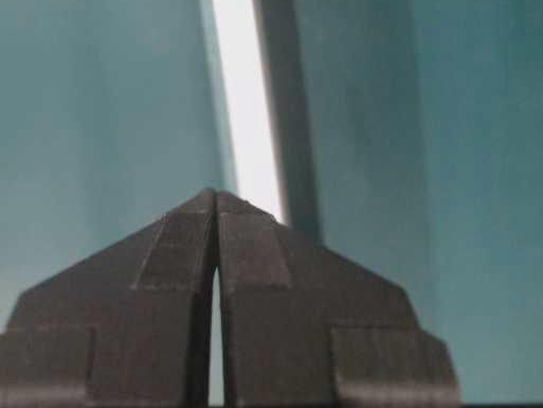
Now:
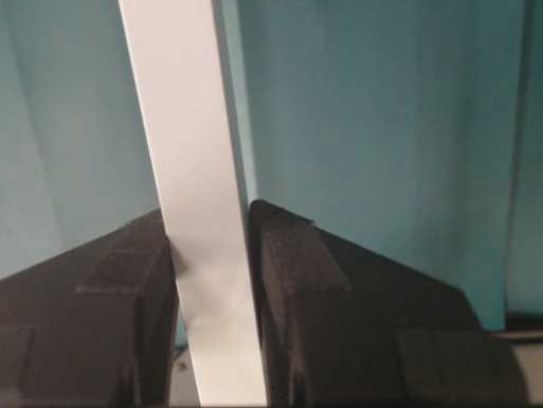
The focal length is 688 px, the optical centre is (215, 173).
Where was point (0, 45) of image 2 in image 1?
out of view
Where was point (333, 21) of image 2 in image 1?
[369, 143]
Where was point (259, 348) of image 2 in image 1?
moved
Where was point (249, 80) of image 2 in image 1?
hidden
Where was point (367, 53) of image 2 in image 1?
[420, 187]
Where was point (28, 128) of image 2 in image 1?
out of view
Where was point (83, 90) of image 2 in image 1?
[29, 241]
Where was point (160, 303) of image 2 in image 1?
on the gripper
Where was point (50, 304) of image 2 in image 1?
on the gripper
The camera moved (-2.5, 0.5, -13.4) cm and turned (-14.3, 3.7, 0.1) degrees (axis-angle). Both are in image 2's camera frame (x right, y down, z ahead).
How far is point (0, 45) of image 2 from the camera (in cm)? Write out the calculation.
Same point in image 1: out of view, so can't triangulate
Depth by eye ≈ 46.4 cm
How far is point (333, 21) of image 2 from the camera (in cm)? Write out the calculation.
Same point in image 1: (369, 143)
Lens distortion: small
Without the rotation = (369, 143) rotated by (14.3, -3.7, -0.1) degrees = (328, -33)
Parallax in y = -33 - 21 = -54 px
Pixels from centre = -33 - 173 = -206 px
Depth = (focal length × move down - pixels from centre × move ahead) / parallax = (688 × 0.5 - (-206) × (-13.4)) / (-54) = (344 - 2760.4) / (-54) = -2416.4 / (-54) = 44.7 cm
